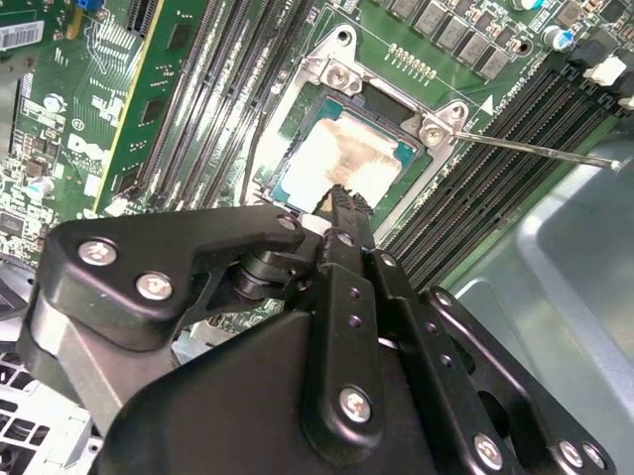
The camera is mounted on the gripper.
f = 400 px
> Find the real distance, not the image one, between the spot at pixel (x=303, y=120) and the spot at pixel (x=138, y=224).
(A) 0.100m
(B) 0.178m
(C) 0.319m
(A) 0.100m
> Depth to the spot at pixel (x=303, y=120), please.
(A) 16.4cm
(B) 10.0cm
(A) 16.4cm
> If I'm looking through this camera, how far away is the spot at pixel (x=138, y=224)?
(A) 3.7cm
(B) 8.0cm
(B) 8.0cm
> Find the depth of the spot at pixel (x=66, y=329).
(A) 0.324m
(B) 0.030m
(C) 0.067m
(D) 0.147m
(C) 0.067m
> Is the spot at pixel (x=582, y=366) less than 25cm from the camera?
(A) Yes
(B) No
(A) Yes
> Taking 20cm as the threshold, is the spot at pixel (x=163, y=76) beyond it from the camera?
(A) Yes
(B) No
(B) No
